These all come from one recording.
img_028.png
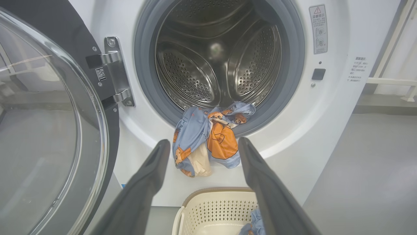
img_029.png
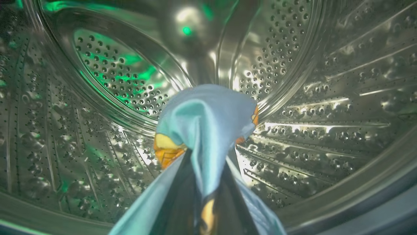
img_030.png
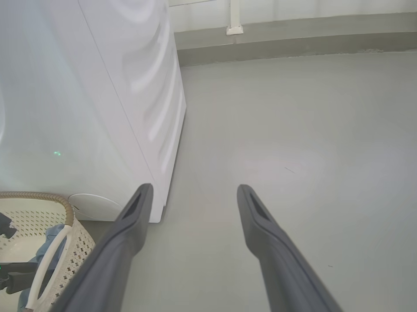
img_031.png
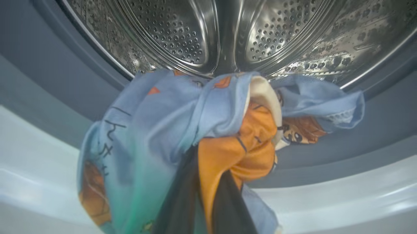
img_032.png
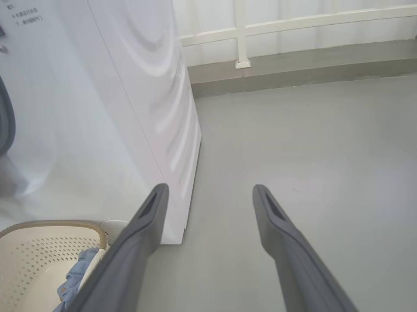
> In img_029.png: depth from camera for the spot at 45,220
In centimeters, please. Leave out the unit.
13.1
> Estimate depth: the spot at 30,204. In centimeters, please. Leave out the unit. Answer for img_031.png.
12.3
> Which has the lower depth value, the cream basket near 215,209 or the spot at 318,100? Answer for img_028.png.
spot at 318,100
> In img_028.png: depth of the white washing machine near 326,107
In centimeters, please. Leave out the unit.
34.0
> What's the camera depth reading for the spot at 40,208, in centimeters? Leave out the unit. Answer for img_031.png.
12.8
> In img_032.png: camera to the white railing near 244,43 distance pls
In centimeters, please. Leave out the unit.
103.9
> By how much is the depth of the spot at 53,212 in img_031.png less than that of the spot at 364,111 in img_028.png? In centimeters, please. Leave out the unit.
99.1
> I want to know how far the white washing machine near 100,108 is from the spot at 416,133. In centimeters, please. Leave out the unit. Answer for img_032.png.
82.5
